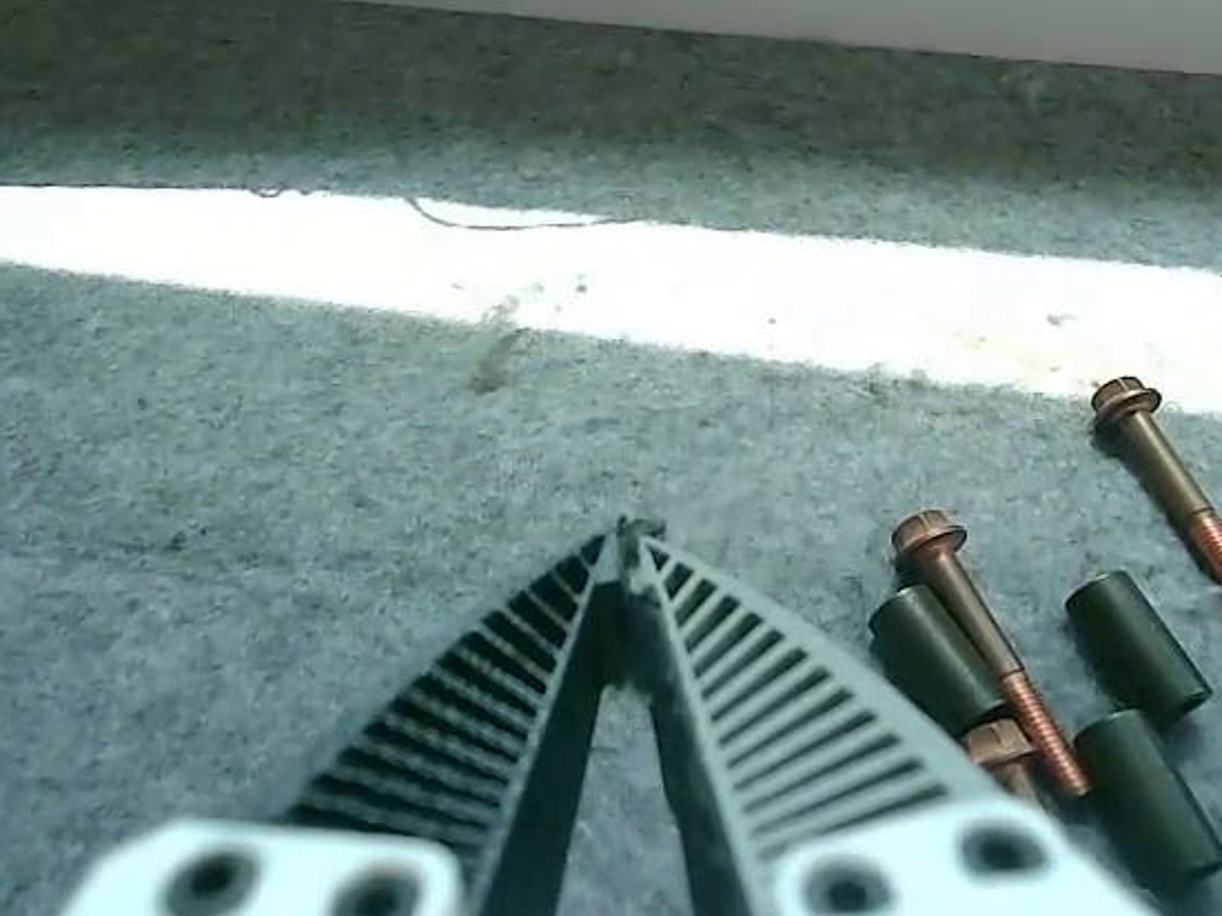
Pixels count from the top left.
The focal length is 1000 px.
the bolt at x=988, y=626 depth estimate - 243 millimetres
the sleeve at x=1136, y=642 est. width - 20 millimetres
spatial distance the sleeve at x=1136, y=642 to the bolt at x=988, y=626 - 34 millimetres
